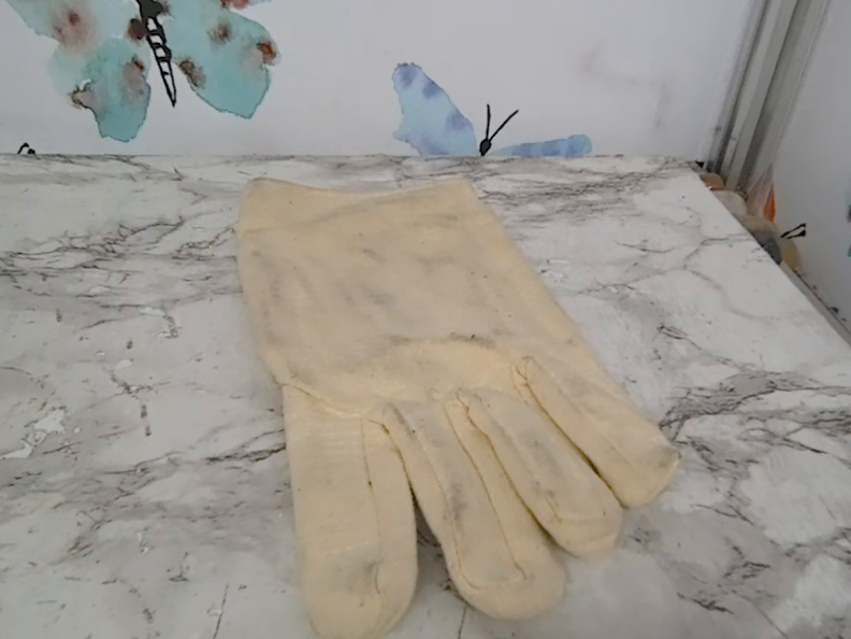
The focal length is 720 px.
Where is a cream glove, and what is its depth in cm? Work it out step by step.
Pixel: (448, 391)
Edges: (284, 420), (594, 358)
Apparent size = √((594 - 284)² + (420 - 358)²) = 316 px
Real size ≈ 12.6 cm
Distance from the camera = focal length × real size / apparent size = 720 × 12.6 / 316 = 28.7 cm
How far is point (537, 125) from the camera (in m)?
0.47
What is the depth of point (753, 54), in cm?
46.2
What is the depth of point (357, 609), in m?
0.20
